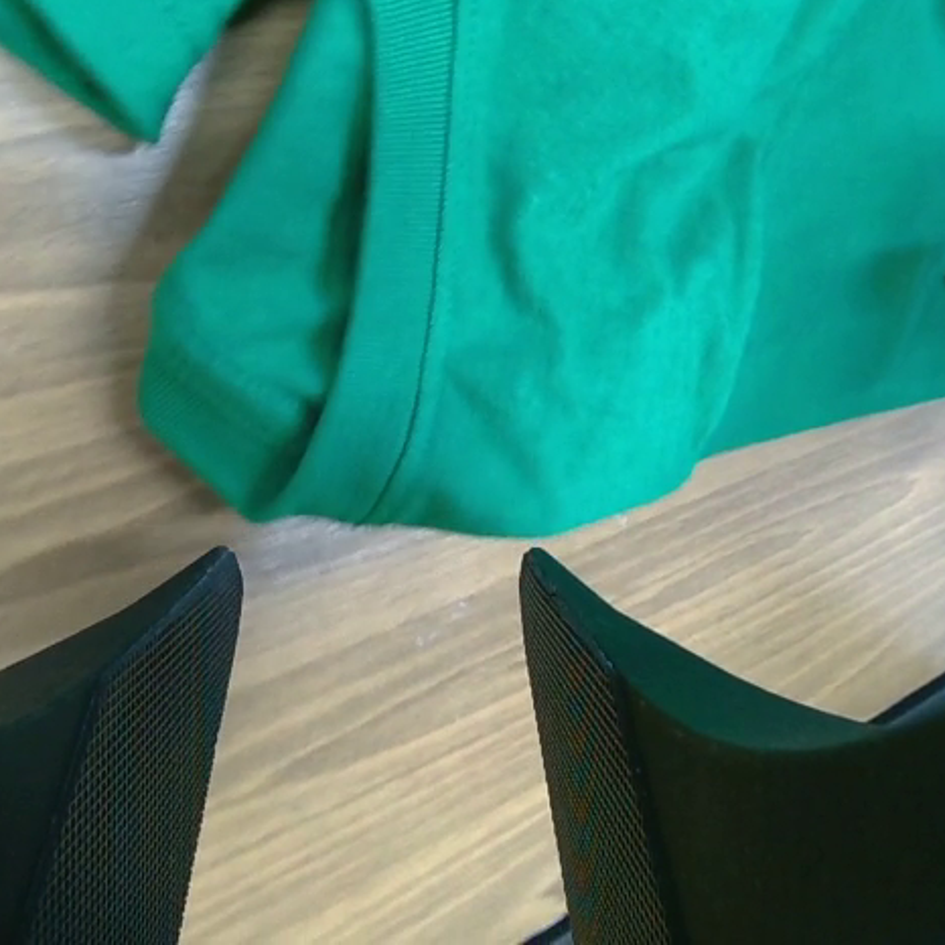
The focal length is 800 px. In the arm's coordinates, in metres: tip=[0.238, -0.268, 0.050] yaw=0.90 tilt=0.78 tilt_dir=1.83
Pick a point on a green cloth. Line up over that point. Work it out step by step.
Green cloth: pixel (558, 236)
Going straight down, the gripper lands at: (295, 510)
Offset right in the picture ~ 0.046 m
Offset up in the picture ~ 0.059 m
Picture right, in the arm's axes = (cos(yaw), sin(yaw)) = (cos(0.90), sin(0.90)) = (0.622, 0.783)
Picture up, in the arm's axes = (-sin(yaw), cos(yaw)) = (-0.783, 0.622)
Move = offset right * picture right + offset up * picture up = 0.046 * (0.622, 0.783) + 0.059 * (-0.783, 0.622) = (-0.018, 0.073) m
Target = tip + move = (0.238, -0.268) + (-0.018, 0.073) = (0.220, -0.195) m
Length of the move = sqrt((-0.018)**2 + 0.073**2) = 0.075 m
Already lined up (within 0.02 m)? 0.075 >= 0.02, so no
